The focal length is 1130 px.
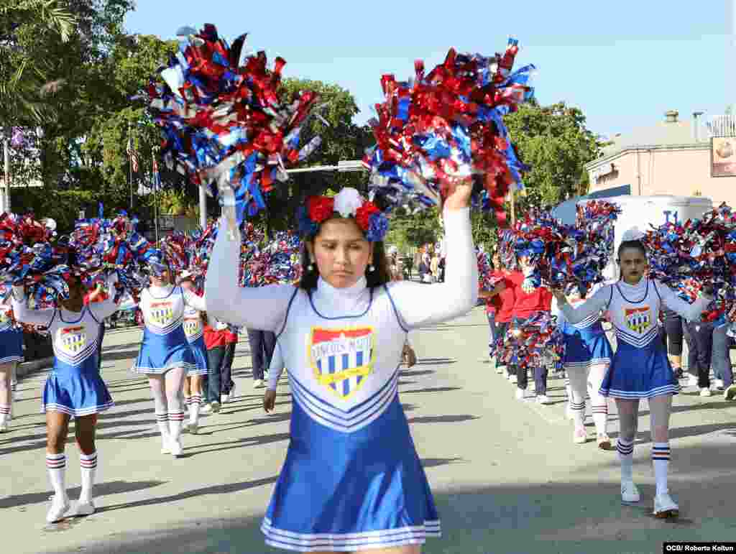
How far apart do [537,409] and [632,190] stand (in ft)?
139

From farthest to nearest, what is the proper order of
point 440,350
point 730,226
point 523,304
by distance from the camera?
1. point 440,350
2. point 523,304
3. point 730,226

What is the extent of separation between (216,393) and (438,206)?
34.0ft

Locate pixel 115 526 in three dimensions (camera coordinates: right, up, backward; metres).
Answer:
(-1.67, -1.65, -7.52)

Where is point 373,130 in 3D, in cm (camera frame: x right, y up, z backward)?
(2, 51, -395)

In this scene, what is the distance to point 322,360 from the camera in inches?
155

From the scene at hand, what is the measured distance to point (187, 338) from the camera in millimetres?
12523

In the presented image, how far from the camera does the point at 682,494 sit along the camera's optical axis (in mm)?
8016

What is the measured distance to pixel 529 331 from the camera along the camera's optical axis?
12.4 meters

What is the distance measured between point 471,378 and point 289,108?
518 inches

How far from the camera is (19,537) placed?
733 cm

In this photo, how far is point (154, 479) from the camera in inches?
364

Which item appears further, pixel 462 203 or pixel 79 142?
pixel 79 142

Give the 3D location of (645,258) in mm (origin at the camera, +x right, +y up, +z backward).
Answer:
(1919, 129, -7852)

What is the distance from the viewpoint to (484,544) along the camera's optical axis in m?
6.58

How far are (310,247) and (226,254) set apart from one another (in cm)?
49

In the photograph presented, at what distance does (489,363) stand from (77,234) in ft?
37.9

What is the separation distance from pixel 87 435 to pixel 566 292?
360cm

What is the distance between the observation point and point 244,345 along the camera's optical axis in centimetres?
2594

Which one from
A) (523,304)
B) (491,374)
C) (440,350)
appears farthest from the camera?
(440,350)

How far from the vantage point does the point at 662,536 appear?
6.71 m

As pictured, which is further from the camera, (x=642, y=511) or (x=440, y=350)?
(x=440, y=350)
